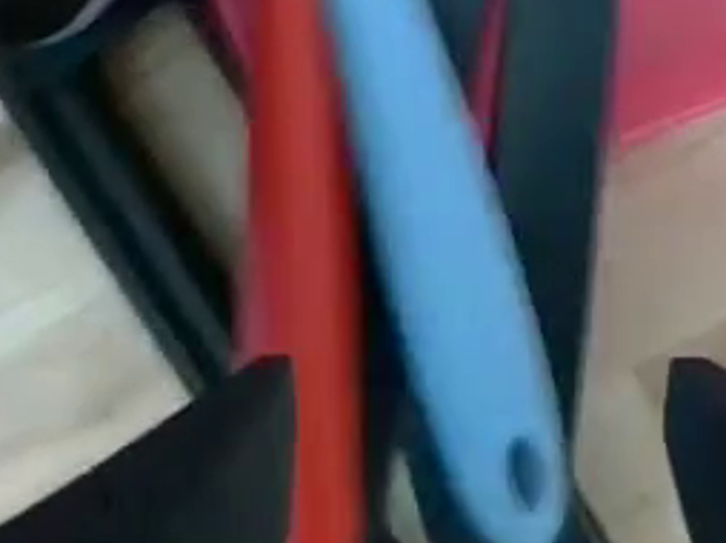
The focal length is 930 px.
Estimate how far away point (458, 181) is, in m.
0.155
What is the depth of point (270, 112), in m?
0.163
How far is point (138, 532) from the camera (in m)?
0.064
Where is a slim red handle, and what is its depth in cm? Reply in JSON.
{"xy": [307, 284], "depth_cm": 16.0}
